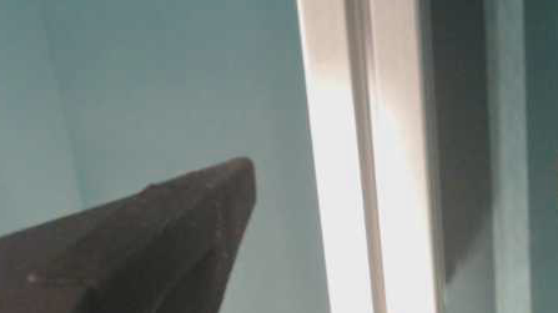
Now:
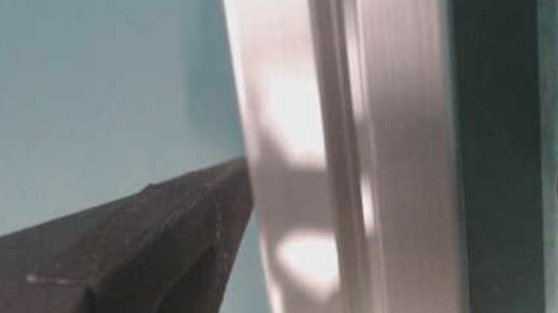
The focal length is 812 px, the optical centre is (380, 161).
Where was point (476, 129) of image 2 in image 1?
[444, 77]
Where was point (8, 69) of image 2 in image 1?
[131, 33]
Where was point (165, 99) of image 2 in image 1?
[237, 55]
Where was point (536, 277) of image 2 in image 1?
[485, 181]
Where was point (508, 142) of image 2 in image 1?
[466, 87]
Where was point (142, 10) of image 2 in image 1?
out of view
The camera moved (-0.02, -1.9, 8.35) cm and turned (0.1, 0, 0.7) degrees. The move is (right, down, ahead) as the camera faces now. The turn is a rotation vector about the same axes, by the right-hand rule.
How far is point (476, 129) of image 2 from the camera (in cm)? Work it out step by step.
Match in image 1: (444, 77)
Lens distortion: small
Corrected for the turn = (444, 77) rotated by (-0.1, 0, -0.7) degrees = (443, 78)
Shift in y = 78 - 129 = -51 px
Pixels from centre = 78 - 161 = -83 px
Depth = (focal length * move down - pixels from centre * move ahead) / shift = (812 * (-1.9) - (-83) * 8.35) / (-51) = (-1542.8 - (-693.05)) / (-51) = -849.75 / (-51) = 16.7 cm
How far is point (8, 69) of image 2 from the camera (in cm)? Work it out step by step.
Match in image 1: (131, 33)
Lens distortion: small
Corrected for the turn = (131, 33) rotated by (-0.1, 0, -0.7) degrees = (130, 38)
Shift in x = 130 - 8 = 122 px
Pixels from centre = 130 - 380 = -250 px
Depth = (focal length * move right - pixels from centre * move ahead) / shift = (812 * (-0.02) - (-250) * 8.35) / 122 = (-16.24 - (-2087.5)) / 122 = 2071.26 / 122 = 17.0 cm
